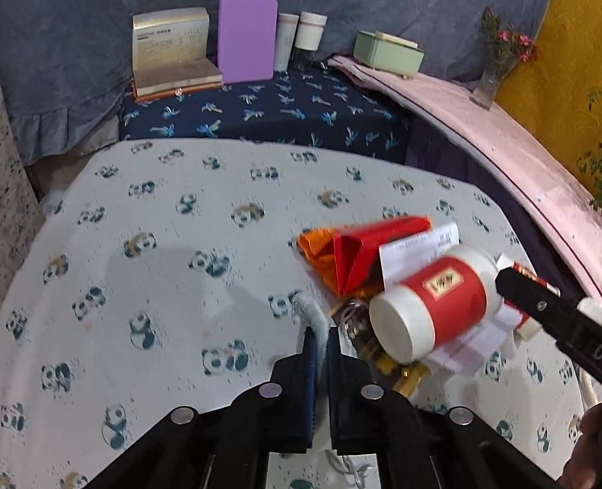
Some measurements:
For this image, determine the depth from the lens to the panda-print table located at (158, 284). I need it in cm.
Approx. 22.7 cm.
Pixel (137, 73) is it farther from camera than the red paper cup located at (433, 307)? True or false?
True.
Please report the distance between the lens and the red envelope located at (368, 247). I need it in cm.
Approx. 20.2 cm.
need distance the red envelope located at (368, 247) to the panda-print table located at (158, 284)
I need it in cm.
Approx. 17.7 cm.
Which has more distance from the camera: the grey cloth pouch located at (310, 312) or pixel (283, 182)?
Pixel (283, 182).
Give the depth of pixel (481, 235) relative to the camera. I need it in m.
Approx. 0.347 m.
